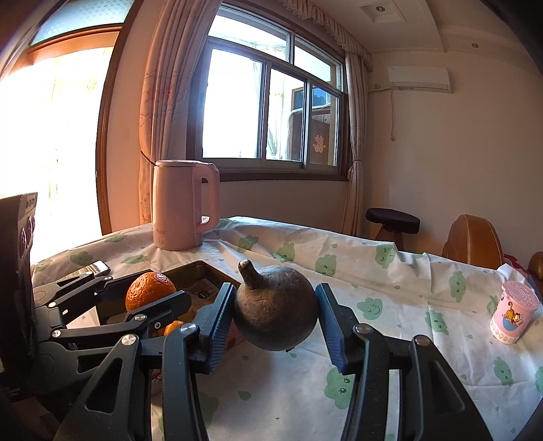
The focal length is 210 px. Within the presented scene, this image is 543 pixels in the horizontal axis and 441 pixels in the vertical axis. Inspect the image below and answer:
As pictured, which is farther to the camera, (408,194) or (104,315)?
(408,194)

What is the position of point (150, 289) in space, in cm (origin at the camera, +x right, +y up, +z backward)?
(-9.0, -4.1, -13.0)

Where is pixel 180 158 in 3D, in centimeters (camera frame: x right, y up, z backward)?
(-54.2, 43.5, -106.3)

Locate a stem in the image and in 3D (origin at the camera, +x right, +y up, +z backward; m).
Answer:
(249, 273), at (-0.011, -0.018, -0.094)

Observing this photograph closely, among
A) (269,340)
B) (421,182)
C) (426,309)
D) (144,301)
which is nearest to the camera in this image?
(269,340)

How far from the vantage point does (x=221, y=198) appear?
4.431ft

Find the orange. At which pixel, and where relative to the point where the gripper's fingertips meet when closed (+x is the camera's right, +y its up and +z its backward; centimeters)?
[149,292], offset (-9.2, -0.6, 0.0)

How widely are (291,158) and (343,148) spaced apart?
77.0 cm

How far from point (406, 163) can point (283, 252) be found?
91.07 inches

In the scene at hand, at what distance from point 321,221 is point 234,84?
154.5cm

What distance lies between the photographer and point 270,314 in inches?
3.57

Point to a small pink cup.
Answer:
(514, 314)

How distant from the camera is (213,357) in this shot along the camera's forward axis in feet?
0.231

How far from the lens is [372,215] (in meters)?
1.917

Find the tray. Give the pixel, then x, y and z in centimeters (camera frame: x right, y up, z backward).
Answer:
[190, 271], at (-14.1, -6.4, -32.9)

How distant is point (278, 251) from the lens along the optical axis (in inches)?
18.16

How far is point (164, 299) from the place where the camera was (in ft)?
0.415

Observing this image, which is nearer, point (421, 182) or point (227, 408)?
point (227, 408)

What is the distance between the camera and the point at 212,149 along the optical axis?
129.3cm

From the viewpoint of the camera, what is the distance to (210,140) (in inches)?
49.64

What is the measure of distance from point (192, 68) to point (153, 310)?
1268 millimetres
